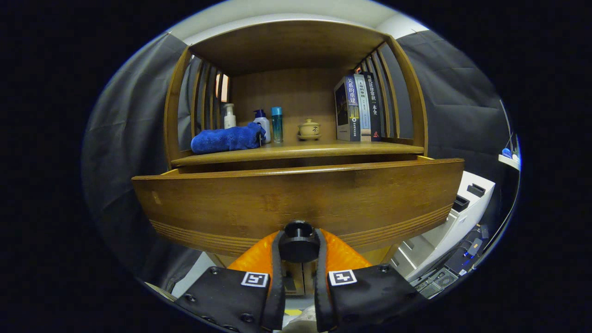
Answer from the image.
Q1. Would point (350, 169) be more than 6 cm from the camera in this shot? (yes/no)
A1. Yes

Q2. Tell me which of the countertop at (296, 150) and the folded blue towel at (227, 139) sits nearer to the lens.
A2. The countertop

Q3. Find the distance between the small lidded cup at (309, 129) and the camera. Roughly is fine.
A3. 47 cm

